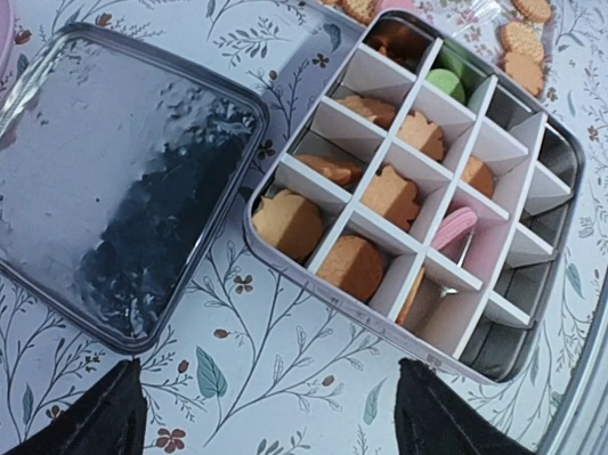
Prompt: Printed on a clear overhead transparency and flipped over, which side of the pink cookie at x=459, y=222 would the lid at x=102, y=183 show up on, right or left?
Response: right

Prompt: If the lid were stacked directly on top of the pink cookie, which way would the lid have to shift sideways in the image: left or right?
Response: right

